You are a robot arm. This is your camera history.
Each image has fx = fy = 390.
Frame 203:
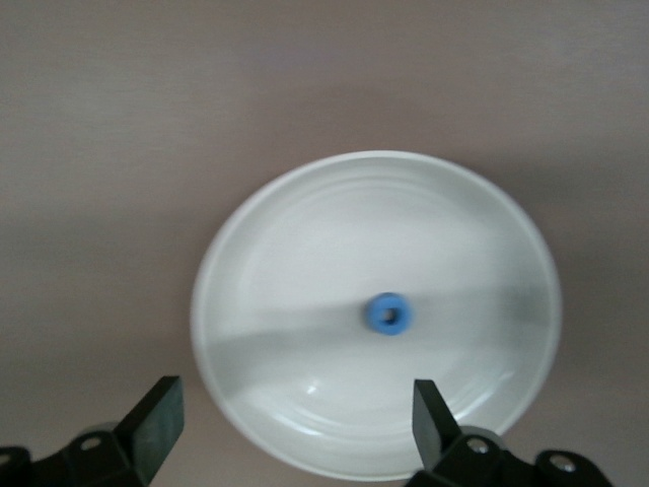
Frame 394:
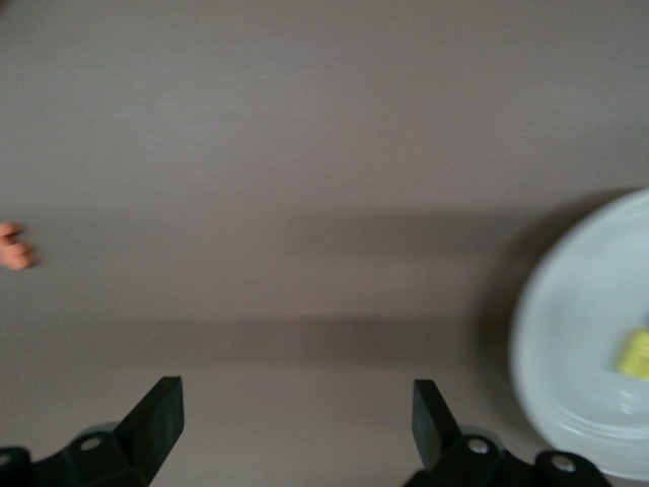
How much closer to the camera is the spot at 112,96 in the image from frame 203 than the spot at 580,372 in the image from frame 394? 6 cm.
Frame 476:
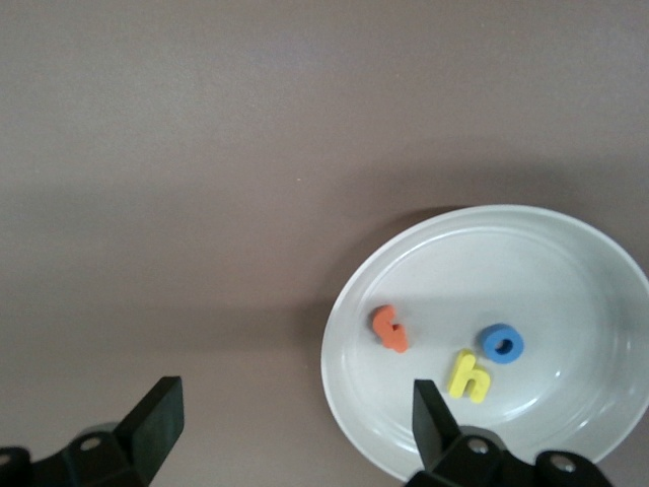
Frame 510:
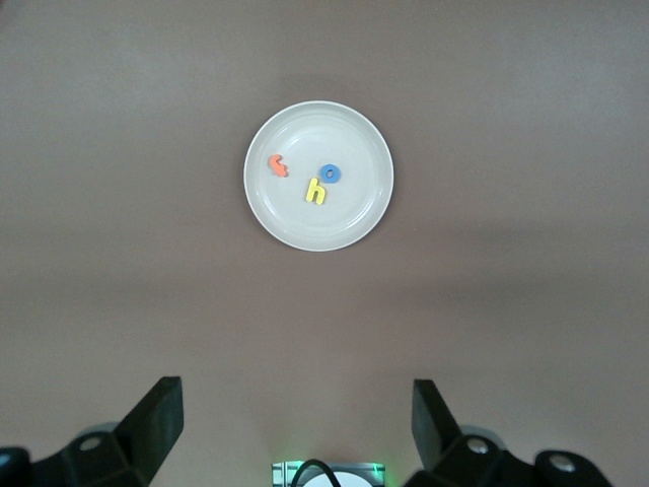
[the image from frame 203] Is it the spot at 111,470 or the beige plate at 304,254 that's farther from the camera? The beige plate at 304,254.
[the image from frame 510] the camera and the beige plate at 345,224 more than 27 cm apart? Yep.
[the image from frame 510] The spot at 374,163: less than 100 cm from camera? Yep.
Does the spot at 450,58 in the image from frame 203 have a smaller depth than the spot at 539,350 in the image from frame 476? Yep.
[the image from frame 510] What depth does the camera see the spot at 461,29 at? 49 cm.
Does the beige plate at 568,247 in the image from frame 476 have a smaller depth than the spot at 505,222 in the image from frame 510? Yep.
